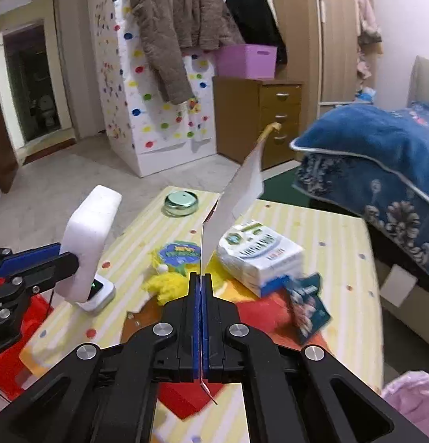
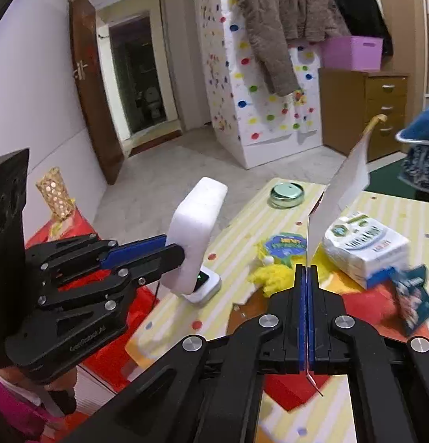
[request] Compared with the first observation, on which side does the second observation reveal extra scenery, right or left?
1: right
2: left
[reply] 2
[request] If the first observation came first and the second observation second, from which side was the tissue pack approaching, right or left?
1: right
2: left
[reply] 2
